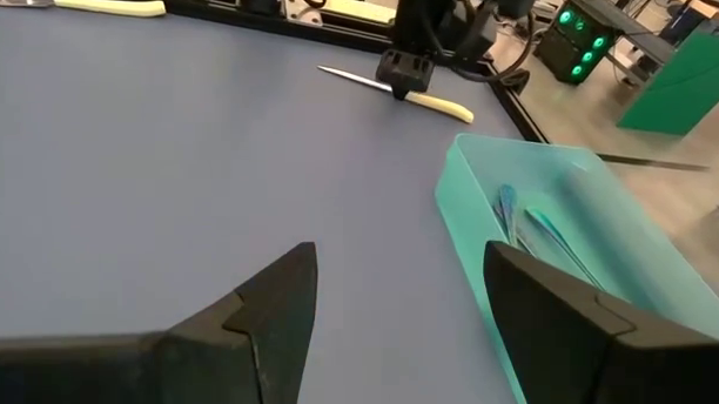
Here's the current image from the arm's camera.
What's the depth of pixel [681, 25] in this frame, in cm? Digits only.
273.0
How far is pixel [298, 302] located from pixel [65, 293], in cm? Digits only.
23.2
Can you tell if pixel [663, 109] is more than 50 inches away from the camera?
Yes.
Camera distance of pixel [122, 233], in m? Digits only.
0.273
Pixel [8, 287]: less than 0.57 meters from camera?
Yes.
